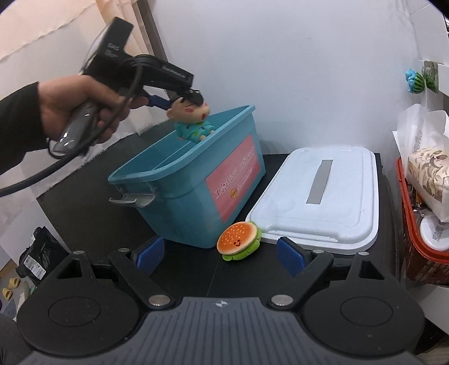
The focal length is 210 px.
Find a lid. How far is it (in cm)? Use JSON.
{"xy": [320, 200], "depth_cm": 28.9}
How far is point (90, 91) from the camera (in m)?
0.172
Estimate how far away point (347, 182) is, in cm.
29.7
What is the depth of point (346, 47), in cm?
27.2
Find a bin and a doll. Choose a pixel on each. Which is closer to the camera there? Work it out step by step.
Bin: at (189, 190), depth ≈ 26.4 cm
Doll: at (192, 127), depth ≈ 32.4 cm
Depths: 26.4 < 32.4
Answer: bin
